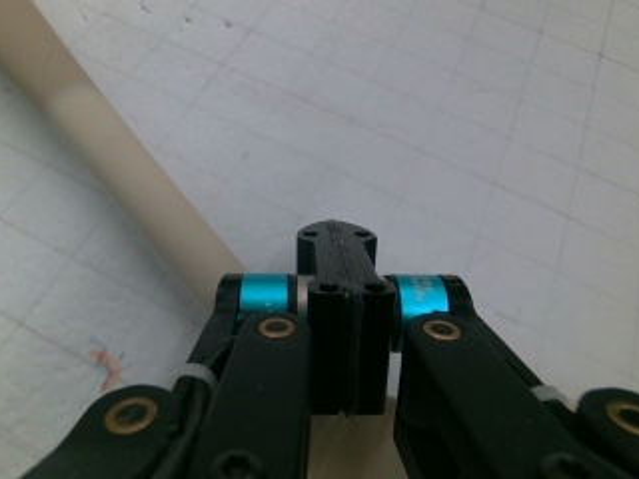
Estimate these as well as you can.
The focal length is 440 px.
[request] How much distance separates the camera from point (64, 348)? Report lengths in cm. Digits only.
[reply] 9.9
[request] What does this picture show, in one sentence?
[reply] A black robot gripper with bright blue metal parts is held over a white surface marked with faint grid lines, with a long beige bar running diagonally beneath it.
[request] Find out if point (496, 112) is farther than 35 cm from the camera
Write 1 for yes and 0 for no.
[reply] 0
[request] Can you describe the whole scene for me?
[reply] A black gripper with blue metal parts and brass-coloured rings at its joints reaches in from the bottom of the view, with its jaws together. Below it is a whitish surface with faint grid lines, a few dark marks and a small orange and blue scribble at the left. A smooth beige bar slants from the upper left down behind the gripper.
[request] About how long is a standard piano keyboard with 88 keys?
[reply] It is about 1.2 metres long, or roughly 4 feet.
